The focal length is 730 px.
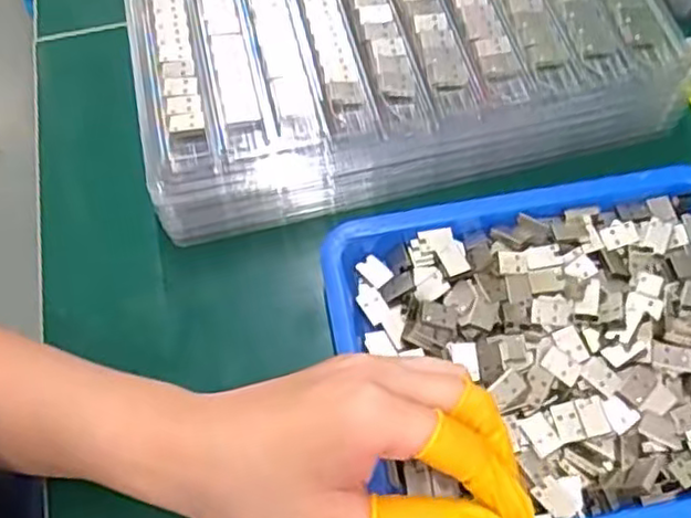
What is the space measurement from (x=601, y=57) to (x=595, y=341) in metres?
0.16

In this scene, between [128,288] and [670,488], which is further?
[128,288]

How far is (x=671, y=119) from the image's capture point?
0.41 meters

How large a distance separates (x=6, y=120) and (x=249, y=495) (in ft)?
6.14

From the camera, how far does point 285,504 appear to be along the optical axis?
0.840ft

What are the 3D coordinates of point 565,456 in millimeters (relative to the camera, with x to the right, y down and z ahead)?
(101, 90, 336)

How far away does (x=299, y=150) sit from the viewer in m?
0.37

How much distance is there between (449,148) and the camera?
393 millimetres

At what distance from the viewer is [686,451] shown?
32.7 cm

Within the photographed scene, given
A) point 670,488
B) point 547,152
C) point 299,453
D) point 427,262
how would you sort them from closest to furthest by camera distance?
point 299,453 < point 670,488 < point 427,262 < point 547,152

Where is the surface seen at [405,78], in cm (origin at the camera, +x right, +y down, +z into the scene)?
(3.2, -9.6, 38.6)

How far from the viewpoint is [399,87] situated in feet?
1.26

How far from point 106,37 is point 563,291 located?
338 mm

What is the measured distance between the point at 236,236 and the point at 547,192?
0.564 feet

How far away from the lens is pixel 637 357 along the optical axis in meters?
0.35

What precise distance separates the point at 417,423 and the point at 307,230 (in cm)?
18.2

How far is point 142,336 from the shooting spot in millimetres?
381

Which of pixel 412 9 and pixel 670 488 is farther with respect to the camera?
pixel 412 9

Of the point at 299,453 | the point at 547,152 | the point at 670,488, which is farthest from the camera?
the point at 547,152

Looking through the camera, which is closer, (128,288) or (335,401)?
(335,401)

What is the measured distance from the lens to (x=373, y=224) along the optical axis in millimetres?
381

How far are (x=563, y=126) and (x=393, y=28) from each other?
0.11 metres

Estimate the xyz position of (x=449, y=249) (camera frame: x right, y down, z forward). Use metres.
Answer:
(0.054, -0.005, 0.377)
